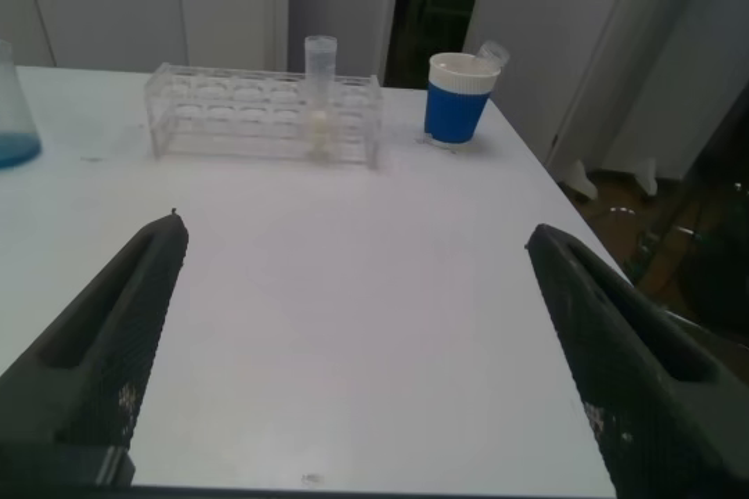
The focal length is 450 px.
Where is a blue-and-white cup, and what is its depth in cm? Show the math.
Position in the image: (463, 74)
Edges: (458, 143), (466, 54)
Size in the image = √((466 - 458)² + (143 - 54)²) = 89 px
Real size ≈ 10.0 cm
Depth = focal length × real size / size in the image = 450 × 10.0 / 89 = 50.6 cm
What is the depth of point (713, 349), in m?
1.240
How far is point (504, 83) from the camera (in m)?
1.530
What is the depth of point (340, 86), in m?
0.497
